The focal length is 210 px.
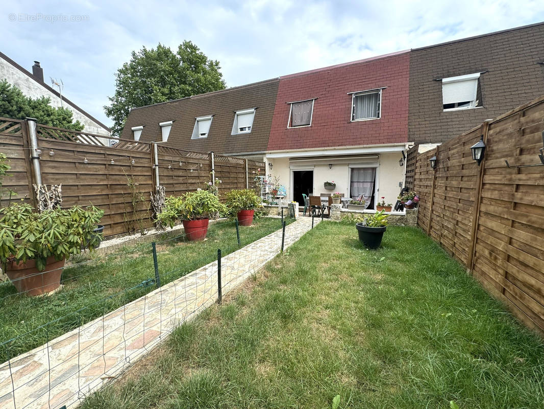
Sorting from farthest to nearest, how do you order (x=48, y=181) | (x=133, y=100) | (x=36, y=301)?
(x=133, y=100) → (x=48, y=181) → (x=36, y=301)

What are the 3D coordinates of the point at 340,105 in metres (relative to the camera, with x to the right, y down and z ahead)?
(3.11, -4.53, 9.68)

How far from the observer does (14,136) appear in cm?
355

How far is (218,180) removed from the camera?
7656 mm

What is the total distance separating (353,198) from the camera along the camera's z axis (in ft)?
30.6

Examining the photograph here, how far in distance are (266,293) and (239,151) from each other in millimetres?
9115

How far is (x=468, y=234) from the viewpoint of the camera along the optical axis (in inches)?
128

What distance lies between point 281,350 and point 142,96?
2522cm

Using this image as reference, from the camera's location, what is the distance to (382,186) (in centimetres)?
877

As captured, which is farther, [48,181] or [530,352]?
[48,181]

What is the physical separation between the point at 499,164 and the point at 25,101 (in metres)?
19.4

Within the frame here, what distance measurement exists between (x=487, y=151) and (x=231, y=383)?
4.05 meters

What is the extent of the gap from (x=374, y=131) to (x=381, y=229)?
5.81 m

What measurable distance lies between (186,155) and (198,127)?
665 cm

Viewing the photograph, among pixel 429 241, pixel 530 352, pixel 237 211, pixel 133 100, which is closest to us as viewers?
pixel 530 352

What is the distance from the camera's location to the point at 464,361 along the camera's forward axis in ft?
5.62

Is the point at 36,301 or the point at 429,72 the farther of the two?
the point at 429,72

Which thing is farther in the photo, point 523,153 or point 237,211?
point 237,211

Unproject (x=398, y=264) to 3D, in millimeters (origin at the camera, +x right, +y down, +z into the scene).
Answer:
(2273, 1066, 3801)

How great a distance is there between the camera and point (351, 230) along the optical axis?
6.25 m

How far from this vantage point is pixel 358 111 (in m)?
9.45

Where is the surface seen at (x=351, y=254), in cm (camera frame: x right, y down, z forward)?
(162, 102, 431)

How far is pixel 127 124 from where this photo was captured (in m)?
15.1
